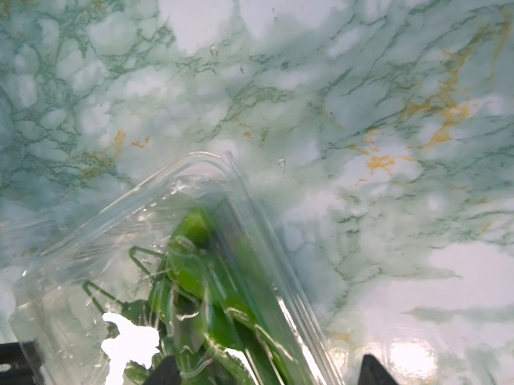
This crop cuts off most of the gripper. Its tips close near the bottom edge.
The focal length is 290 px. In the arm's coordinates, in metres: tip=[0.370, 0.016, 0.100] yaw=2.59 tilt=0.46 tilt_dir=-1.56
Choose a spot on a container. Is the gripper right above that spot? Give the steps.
Container: pixel (206, 302)
Spot straight below the gripper: (296, 285)
Error right in the image: about -0.045 m
Error up in the image: about -0.002 m
Image right, in the arm's axes = (cos(yaw), sin(yaw)) = (cos(2.59), sin(2.59)) = (-0.852, 0.524)
Image up, in the arm's axes = (-sin(yaw), cos(yaw)) = (-0.524, -0.852)
Move = error right * image right + error up * image up = -0.045 * (-0.852, 0.524) + (-0.002) * (-0.524, -0.852) = (0.039, -0.022) m
New position = tip + move = (0.370, 0.016) + (0.039, -0.022) = (0.409, -0.006) m
Distance to move = sqrt(0.039^2 + (-0.022)^2) = 0.045 m
Lined up (within 0.02 m)? 0.045 >= 0.02, so no
